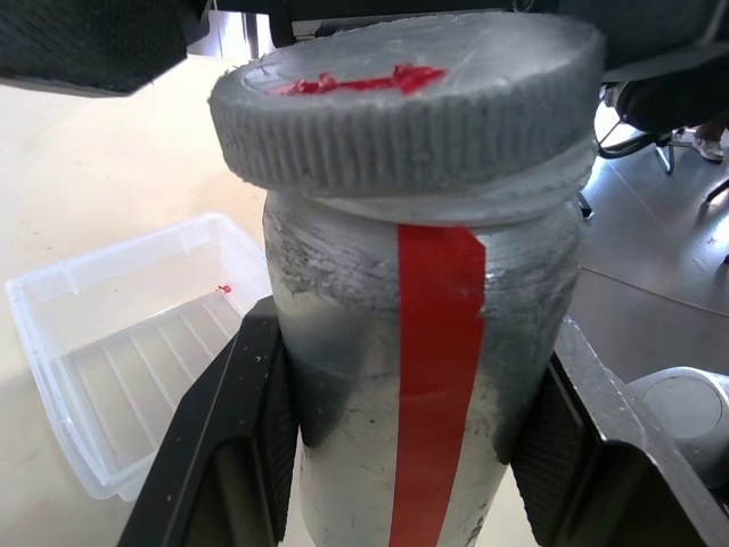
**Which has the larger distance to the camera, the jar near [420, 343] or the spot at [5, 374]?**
spot at [5, 374]

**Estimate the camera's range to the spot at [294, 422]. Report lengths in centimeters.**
7.7

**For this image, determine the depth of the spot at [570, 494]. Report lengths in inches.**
2.4

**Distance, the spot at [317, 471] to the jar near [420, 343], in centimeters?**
4.0

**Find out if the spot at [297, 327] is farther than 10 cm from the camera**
no

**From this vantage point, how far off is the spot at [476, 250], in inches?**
2.1

